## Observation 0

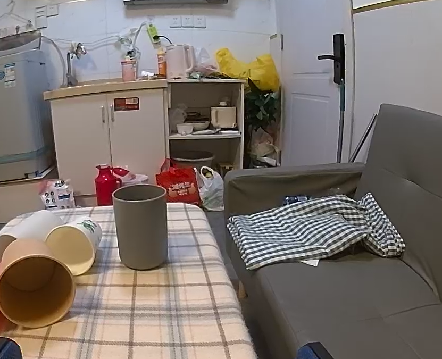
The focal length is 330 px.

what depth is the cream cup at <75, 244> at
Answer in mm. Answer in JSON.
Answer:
{"answer_mm": 398}
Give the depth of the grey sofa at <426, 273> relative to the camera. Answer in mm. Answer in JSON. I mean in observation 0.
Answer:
{"answer_mm": 772}
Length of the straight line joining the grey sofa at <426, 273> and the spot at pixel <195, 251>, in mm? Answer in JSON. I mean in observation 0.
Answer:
{"answer_mm": 709}
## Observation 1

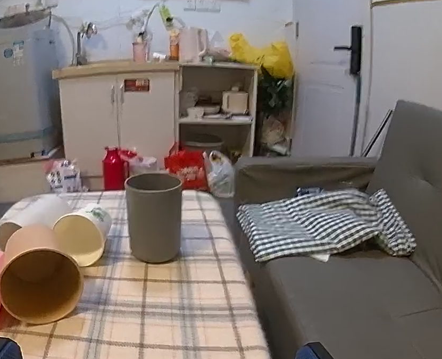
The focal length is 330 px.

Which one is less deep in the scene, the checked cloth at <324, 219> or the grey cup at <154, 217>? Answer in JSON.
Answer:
{"answer": "grey cup"}
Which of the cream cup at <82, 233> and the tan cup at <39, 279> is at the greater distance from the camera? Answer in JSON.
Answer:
{"answer": "cream cup"}
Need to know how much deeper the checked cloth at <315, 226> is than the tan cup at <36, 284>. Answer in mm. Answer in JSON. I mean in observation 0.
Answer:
{"answer_mm": 623}
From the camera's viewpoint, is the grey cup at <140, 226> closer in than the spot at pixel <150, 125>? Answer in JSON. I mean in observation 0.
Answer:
{"answer": true}
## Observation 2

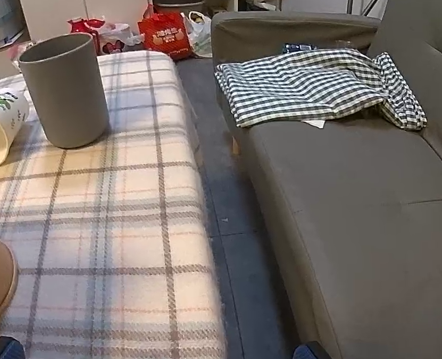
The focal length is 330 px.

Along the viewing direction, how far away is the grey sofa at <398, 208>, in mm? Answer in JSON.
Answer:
{"answer_mm": 549}
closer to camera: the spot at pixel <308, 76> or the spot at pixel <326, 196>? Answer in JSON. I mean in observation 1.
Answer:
{"answer": "spot at pixel <326, 196>"}
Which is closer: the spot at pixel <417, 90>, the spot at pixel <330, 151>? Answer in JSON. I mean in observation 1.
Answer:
{"answer": "spot at pixel <417, 90>"}
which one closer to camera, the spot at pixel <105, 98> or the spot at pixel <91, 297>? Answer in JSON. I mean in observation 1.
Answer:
{"answer": "spot at pixel <91, 297>"}
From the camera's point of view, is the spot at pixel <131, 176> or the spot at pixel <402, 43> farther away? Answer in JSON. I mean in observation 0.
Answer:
{"answer": "spot at pixel <131, 176>"}
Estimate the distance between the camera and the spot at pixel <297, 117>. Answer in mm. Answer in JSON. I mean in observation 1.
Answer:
{"answer_mm": 2184}
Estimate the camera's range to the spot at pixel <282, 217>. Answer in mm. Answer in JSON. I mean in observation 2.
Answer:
{"answer_mm": 553}
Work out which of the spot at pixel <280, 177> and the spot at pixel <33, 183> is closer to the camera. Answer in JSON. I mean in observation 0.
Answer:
{"answer": "spot at pixel <280, 177>"}
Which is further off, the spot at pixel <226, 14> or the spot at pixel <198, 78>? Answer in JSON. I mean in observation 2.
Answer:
{"answer": "spot at pixel <198, 78>"}
